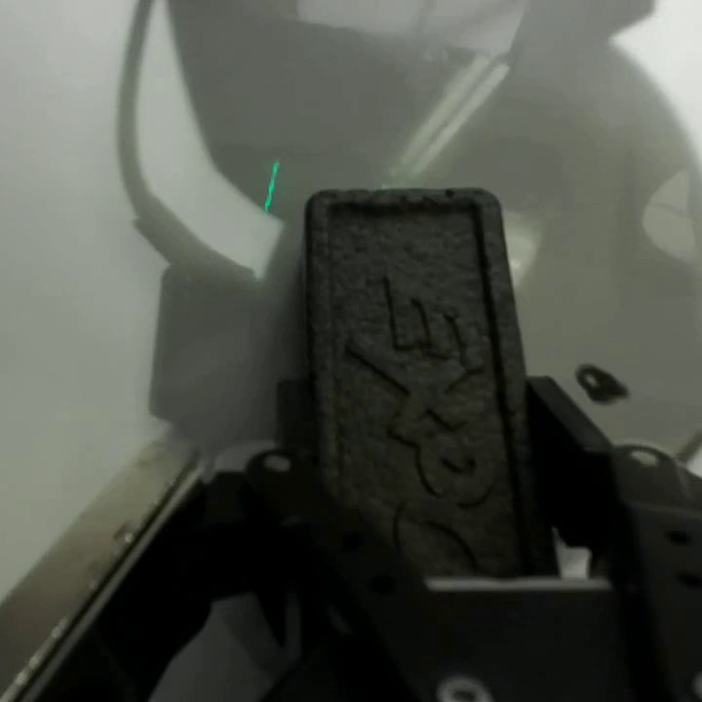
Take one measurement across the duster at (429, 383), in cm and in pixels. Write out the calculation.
Actual size: about 4.7 cm
Opposite edges: (314, 402), (523, 369)
Size in the image = sqrt((523 - 314)^2 + (402 - 369)^2) = 212 px
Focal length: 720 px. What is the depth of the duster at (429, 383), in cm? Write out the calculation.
Depth = focal length * actual size / size in the image = 720 * 4.7 / 212 = 16.0 cm
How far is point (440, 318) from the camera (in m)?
0.165
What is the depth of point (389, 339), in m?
0.162
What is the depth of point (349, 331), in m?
0.162
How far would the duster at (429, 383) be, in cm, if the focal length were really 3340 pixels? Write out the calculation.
Depth = focal length * actual size / size in the image = 3340 * 4.7 / 212 = 74.0 cm
